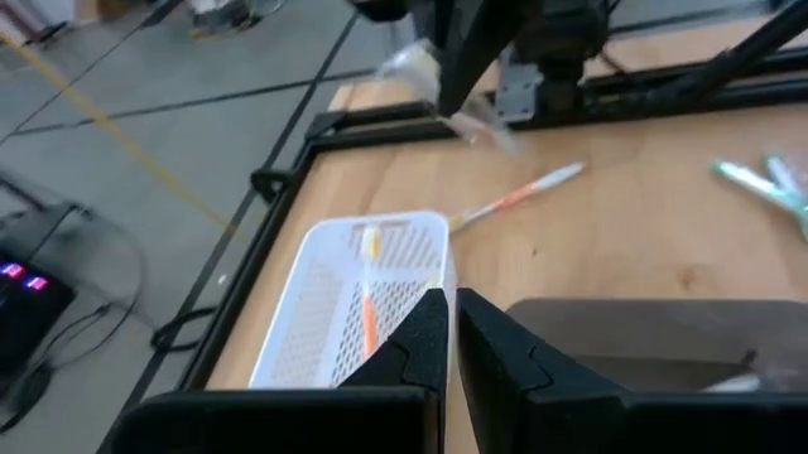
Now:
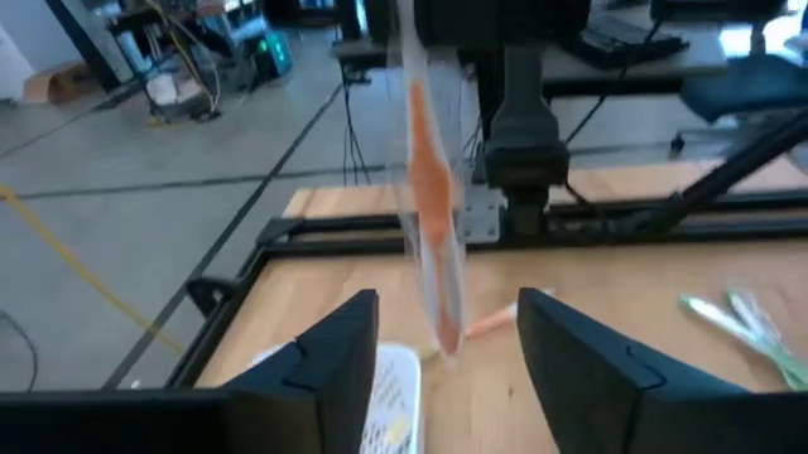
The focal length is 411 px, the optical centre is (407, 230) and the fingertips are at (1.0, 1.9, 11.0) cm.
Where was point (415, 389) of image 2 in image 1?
[443, 247]
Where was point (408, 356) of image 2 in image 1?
[440, 223]
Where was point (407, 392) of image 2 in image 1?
[440, 252]
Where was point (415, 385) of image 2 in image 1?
[444, 244]
